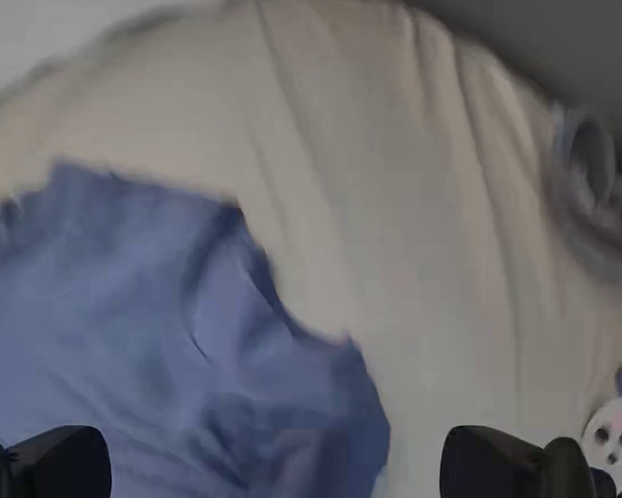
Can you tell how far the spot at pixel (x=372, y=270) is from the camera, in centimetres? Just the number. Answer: 31.2
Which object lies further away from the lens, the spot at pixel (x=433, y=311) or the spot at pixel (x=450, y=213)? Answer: spot at pixel (x=450, y=213)
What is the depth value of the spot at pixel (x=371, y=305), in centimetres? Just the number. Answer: 28.9
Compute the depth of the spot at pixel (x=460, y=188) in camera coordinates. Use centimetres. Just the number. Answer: 37.5
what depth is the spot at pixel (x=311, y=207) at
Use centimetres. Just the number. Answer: 36.8
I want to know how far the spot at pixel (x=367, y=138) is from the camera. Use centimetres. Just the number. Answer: 43.4
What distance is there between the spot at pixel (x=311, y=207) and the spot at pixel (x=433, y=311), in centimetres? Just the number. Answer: 17.4
